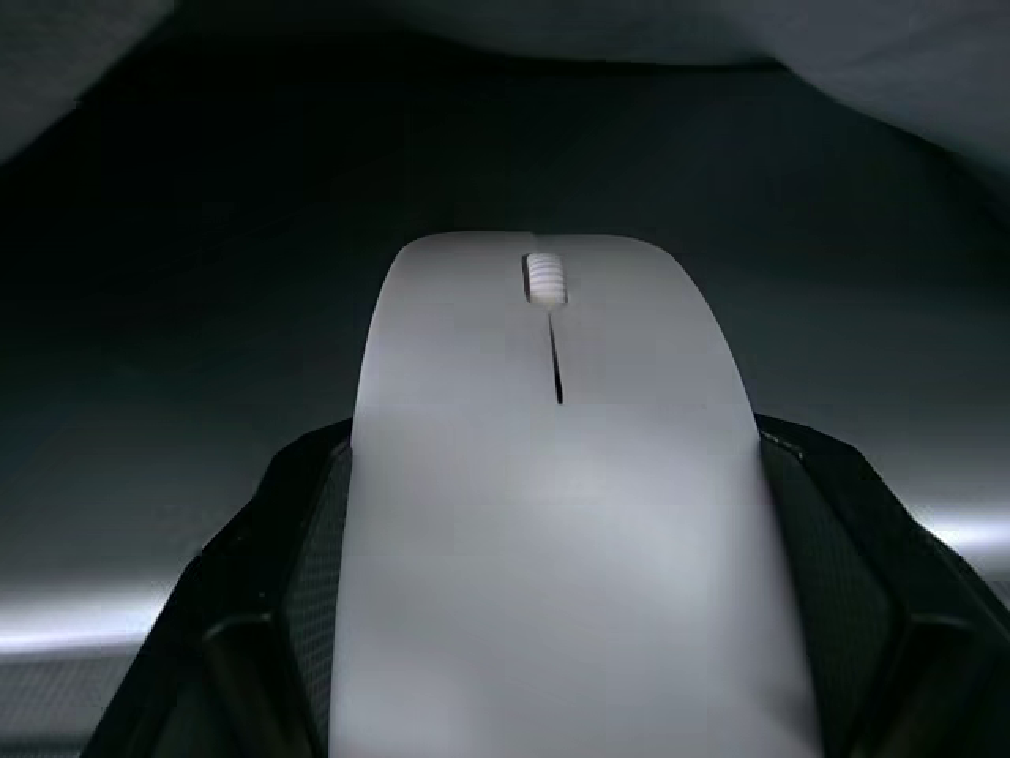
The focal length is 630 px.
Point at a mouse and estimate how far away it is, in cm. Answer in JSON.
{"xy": [565, 585], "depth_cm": 7.3}
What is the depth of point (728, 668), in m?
0.069
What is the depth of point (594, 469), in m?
0.080
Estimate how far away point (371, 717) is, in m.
0.066
